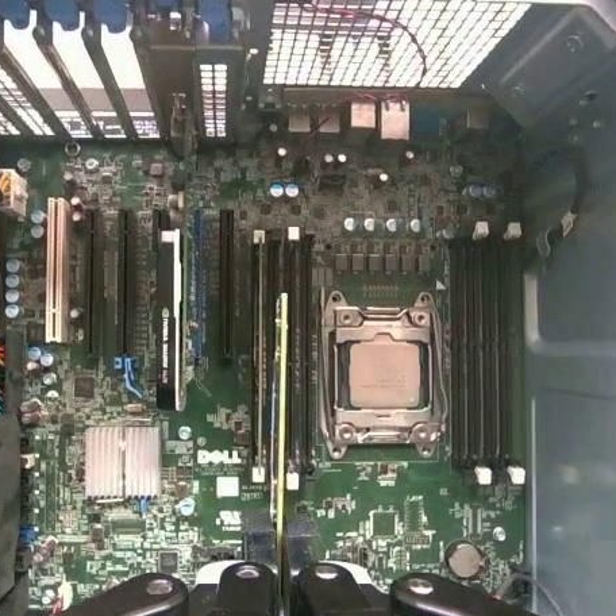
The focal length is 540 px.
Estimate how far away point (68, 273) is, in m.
0.322
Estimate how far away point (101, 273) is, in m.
0.325
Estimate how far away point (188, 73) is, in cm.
24.6
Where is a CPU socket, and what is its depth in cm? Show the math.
Pixel: (381, 354)
Edge pixels: (382, 308), (382, 443)
Apparent size = 443 − 308 = 135 px
Physical size ≈ 8.2 cm
Depth = focal length × physical size / apparent size = 540 × 8.2 / 135 = 32.8 cm
